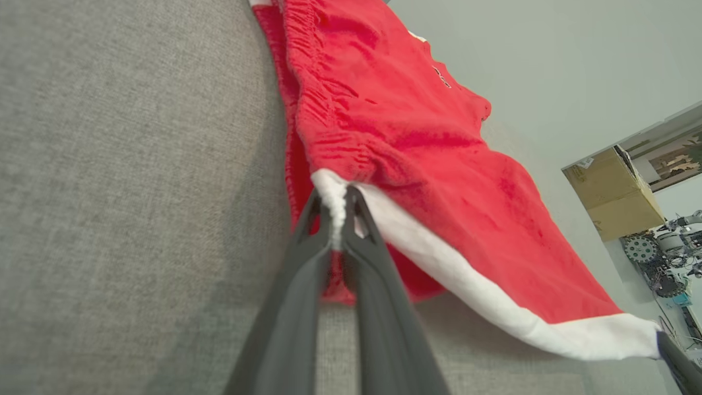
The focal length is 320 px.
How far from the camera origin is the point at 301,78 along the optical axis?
0.150 metres

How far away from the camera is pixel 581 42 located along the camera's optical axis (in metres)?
0.723

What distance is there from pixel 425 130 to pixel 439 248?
7.5 centimetres

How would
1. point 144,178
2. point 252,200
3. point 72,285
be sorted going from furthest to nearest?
point 252,200, point 144,178, point 72,285

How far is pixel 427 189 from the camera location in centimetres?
14.2

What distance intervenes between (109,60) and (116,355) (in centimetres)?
9.8

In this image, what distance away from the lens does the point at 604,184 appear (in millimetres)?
1086

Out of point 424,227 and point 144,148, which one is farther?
point 424,227

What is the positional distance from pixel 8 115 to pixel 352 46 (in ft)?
0.533

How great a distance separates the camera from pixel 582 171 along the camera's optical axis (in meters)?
1.145

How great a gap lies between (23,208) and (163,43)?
0.082 meters

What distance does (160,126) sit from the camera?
0.357ft

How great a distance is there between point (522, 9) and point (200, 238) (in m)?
0.773

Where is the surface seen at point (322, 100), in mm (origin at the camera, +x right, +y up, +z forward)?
(-14, 47, 152)

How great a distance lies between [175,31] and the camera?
0.425 ft

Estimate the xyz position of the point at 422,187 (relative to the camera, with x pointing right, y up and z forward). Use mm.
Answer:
(31, 4, 142)

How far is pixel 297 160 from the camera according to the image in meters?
0.135

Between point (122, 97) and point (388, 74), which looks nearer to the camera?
point (122, 97)

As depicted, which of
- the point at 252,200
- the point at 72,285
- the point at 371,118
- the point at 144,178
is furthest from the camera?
the point at 371,118

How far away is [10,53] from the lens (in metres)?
0.084

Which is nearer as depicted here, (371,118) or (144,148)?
(144,148)

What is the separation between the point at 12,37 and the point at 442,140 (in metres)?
0.199

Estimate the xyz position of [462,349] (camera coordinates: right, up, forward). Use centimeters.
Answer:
(5.8, -8.0, 17.6)
